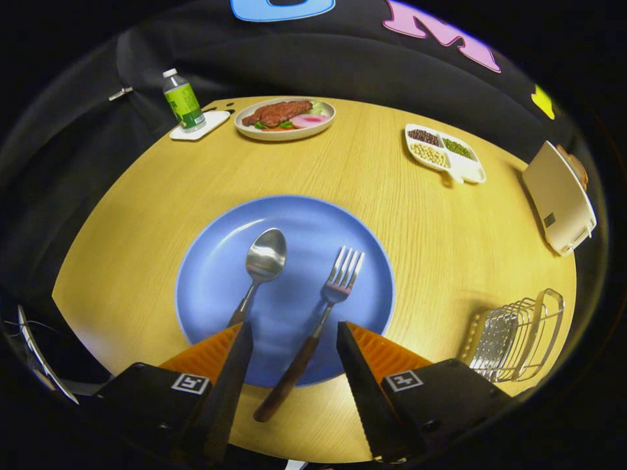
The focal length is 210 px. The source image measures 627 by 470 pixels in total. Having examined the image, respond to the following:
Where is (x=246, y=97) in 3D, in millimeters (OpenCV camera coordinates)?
(-200, -512, 532)

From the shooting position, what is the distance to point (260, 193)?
0.27 m

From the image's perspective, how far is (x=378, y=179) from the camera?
282mm

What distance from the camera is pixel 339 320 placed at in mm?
177

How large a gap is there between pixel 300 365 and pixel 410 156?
369mm

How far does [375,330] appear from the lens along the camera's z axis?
6.22 inches

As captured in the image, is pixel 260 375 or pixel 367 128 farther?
pixel 367 128

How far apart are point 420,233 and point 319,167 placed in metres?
0.17

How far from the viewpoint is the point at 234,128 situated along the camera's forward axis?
39.2cm

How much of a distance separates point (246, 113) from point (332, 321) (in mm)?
480

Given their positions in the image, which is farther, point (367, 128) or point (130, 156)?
point (130, 156)

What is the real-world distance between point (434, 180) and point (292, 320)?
295 millimetres

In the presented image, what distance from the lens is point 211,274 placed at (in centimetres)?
20.1

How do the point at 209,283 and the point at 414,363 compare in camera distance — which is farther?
the point at 209,283

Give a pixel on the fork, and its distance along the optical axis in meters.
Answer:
(338, 287), 0.193 meters

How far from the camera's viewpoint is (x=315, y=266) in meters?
0.21

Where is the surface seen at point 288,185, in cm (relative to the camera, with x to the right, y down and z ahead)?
(-3.3, -7.7, 27.9)

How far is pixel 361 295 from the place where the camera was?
0.19m
